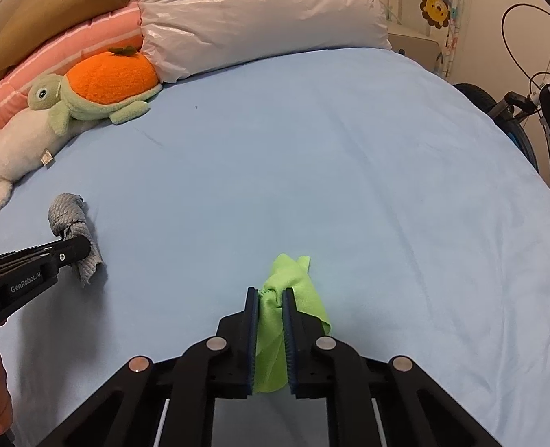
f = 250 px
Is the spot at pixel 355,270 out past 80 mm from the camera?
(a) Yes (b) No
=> a
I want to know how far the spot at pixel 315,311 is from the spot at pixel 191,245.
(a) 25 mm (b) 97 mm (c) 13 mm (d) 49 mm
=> b
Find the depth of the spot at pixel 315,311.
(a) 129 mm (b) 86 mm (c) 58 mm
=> a
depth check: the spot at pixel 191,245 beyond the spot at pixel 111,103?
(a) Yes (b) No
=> b
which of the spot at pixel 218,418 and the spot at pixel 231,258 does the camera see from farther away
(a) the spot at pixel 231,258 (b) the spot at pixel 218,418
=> a
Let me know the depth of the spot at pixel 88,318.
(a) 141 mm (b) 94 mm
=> a
